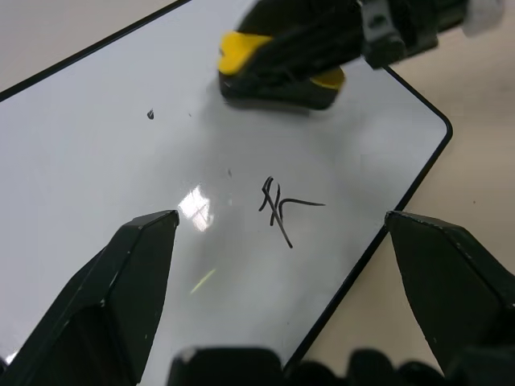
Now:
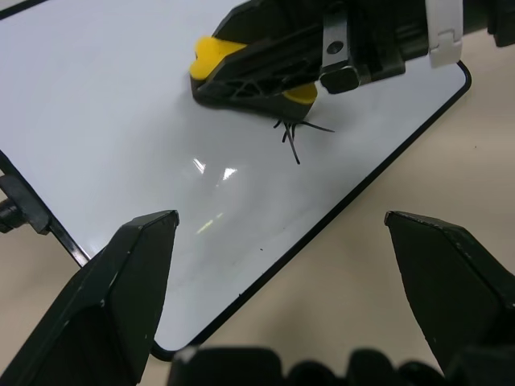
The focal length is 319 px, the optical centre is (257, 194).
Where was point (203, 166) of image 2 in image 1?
hidden
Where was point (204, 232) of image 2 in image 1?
hidden
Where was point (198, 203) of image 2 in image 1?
hidden
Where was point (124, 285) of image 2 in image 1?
on the gripper
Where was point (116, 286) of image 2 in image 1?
on the gripper
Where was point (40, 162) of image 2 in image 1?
out of view
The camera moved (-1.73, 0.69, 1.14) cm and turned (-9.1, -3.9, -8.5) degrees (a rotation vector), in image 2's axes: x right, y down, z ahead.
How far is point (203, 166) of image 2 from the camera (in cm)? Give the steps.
Same point in image 1: hidden, so can't triangulate
Depth: about 16.9 cm
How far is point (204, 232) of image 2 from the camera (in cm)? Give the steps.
Same point in image 1: hidden, so can't triangulate
Depth: about 16.0 cm
